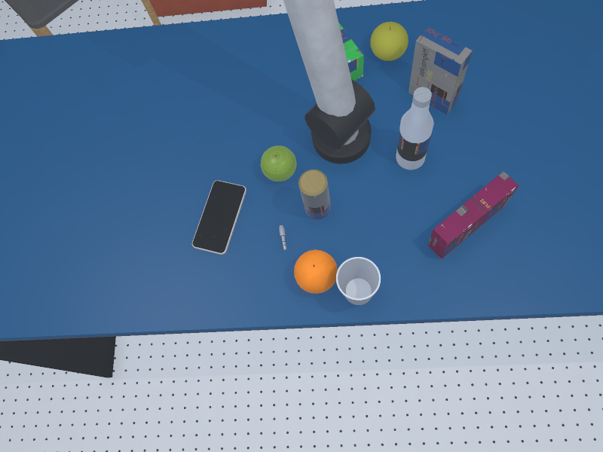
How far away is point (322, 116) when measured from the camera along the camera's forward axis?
1.018 metres

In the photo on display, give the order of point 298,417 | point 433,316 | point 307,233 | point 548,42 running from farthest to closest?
1. point 298,417
2. point 548,42
3. point 307,233
4. point 433,316

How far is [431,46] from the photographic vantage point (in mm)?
1011

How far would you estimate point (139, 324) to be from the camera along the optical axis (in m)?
1.070

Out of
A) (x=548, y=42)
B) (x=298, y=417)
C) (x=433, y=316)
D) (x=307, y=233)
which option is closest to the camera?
(x=433, y=316)

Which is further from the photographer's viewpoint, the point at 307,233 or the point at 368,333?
the point at 368,333

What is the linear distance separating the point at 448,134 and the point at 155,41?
0.721 meters

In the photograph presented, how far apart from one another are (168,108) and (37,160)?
316mm

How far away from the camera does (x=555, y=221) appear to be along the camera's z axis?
105.5 cm

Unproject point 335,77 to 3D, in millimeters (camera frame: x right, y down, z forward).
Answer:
(59, -254, 930)

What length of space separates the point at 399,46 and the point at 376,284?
52.5 cm

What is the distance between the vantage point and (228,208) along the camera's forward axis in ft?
3.691

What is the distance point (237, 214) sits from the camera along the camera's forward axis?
1.119 m

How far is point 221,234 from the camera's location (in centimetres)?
110.7

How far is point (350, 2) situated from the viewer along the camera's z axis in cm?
232.6

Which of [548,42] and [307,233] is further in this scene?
[548,42]

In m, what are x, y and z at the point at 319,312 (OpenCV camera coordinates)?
(0.034, 0.165, 1.042)

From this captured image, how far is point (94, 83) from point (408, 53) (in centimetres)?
72.9

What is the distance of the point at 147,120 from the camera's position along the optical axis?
4.026 feet

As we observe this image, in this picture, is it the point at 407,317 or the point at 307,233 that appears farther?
the point at 307,233

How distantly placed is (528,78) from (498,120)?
124 millimetres

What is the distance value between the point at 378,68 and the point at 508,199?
1.358 feet

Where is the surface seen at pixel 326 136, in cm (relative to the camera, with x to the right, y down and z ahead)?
(4.9, -17.5, 106.5)
